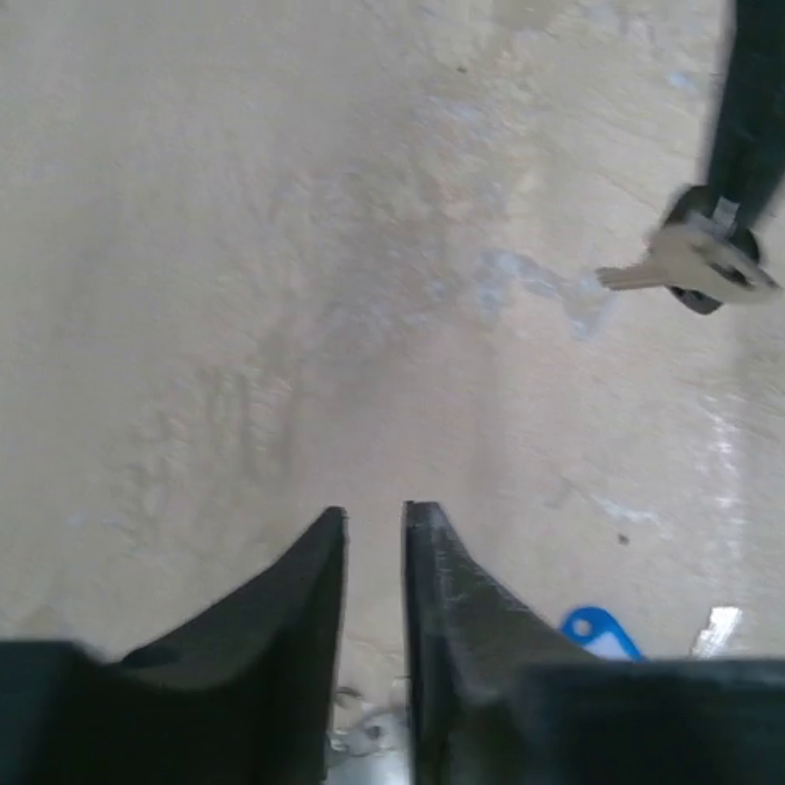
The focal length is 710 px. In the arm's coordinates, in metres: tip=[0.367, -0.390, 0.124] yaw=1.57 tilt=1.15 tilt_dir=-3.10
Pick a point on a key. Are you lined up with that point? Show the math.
Key: pixel (692, 262)
Spot straight below the gripper: (418, 558)
Error right in the picture ~ 0.060 m
Error up in the picture ~ 0.042 m
Picture right, in the arm's axes = (cos(yaw), sin(yaw)) = (cos(1.57), sin(1.57)) = (0.001, 1.000)
Picture up, in the arm's axes = (-sin(yaw), cos(yaw)) = (-1.000, 0.001)
Move = error right * picture right + error up * picture up = 0.060 * (0.001, 1.000) + 0.042 * (-1.000, 0.001) = (-0.042, 0.060) m
New position = tip + move = (0.367, -0.390) + (-0.042, 0.060) = (0.325, -0.330) m
Distance to move = sqrt((-0.042)**2 + 0.060**2) = 0.073 m
Lined up (within 0.02 m)? 0.073 >= 0.02, so no
